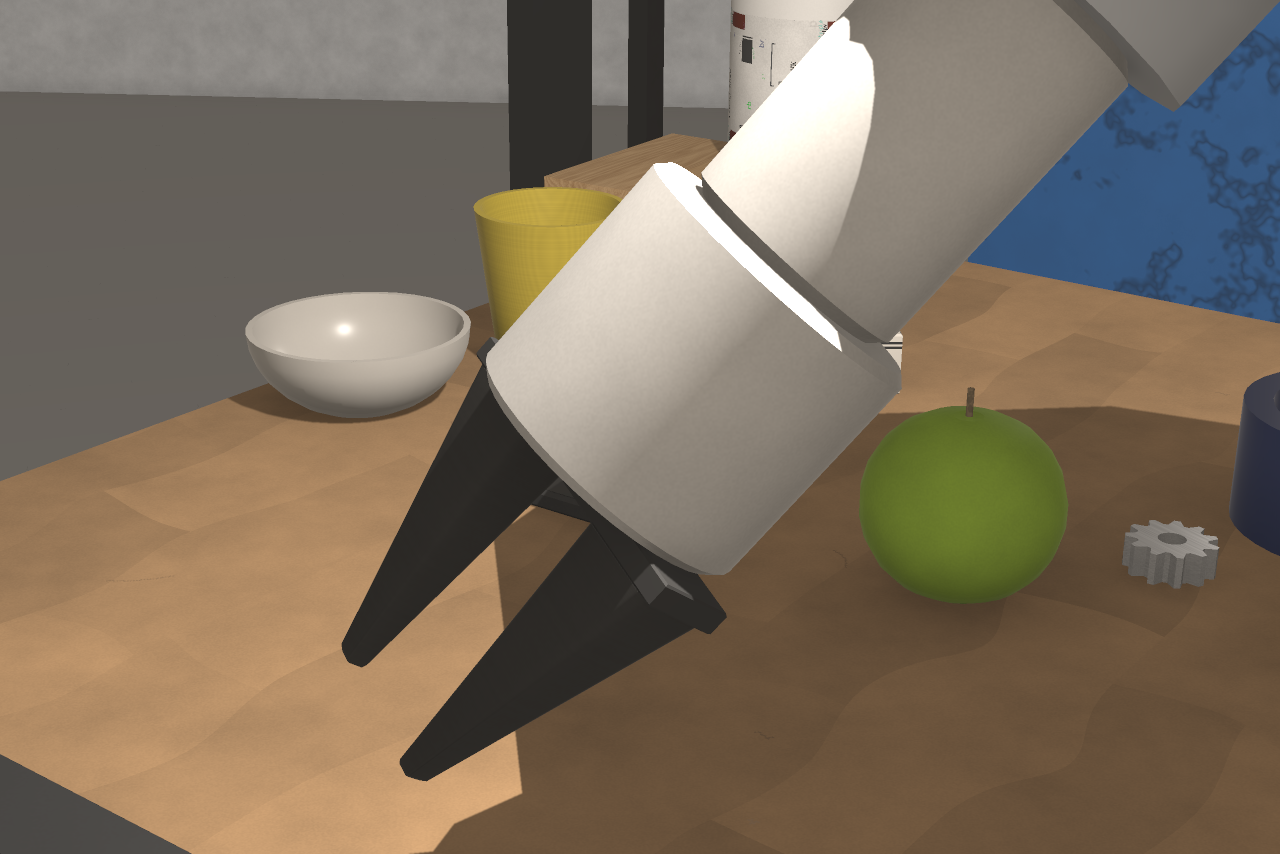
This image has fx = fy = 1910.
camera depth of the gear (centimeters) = 69.3
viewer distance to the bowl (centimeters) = 89.5
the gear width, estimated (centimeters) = 3.4
